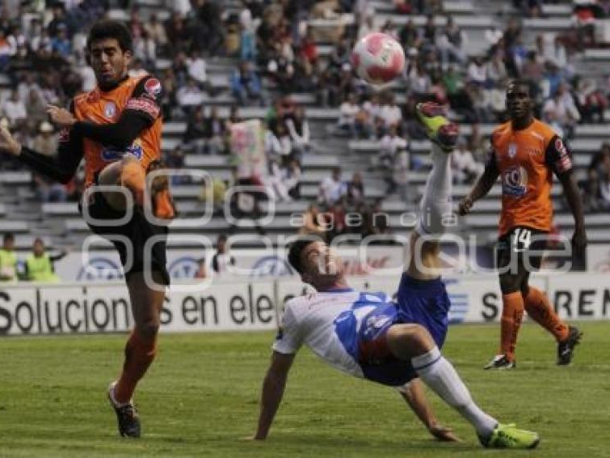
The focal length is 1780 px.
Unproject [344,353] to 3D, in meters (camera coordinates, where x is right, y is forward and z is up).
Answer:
(0.27, 11.99, -0.83)

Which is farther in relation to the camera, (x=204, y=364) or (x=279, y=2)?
(x=279, y=2)

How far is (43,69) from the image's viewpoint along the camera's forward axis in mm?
39080

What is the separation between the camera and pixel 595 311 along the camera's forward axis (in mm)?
32485

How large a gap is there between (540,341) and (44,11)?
19.1 m

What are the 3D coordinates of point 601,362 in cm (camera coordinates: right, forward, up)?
(337, 2026, -151)

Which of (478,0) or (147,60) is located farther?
(478,0)

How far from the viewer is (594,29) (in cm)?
4938

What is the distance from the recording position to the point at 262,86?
42.8 metres

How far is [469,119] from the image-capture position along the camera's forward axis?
44.8 metres

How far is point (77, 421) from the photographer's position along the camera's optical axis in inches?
539

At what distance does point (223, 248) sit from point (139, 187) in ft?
77.1

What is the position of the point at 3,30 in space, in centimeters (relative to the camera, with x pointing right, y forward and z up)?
(-663, 3927, 436)

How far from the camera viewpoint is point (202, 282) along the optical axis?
100 ft

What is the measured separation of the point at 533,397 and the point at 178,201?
79.0ft

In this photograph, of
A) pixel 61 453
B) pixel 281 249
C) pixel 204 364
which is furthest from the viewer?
pixel 281 249

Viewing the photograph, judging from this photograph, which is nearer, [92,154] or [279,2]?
[92,154]

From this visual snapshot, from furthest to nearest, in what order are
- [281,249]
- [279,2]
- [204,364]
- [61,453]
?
[279,2]
[281,249]
[204,364]
[61,453]

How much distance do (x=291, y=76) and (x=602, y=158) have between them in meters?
7.72

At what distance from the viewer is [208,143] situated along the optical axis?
40132 millimetres

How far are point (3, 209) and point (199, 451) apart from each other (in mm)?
26636

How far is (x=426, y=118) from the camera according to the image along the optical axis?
444 inches

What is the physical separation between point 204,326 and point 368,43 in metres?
12.2
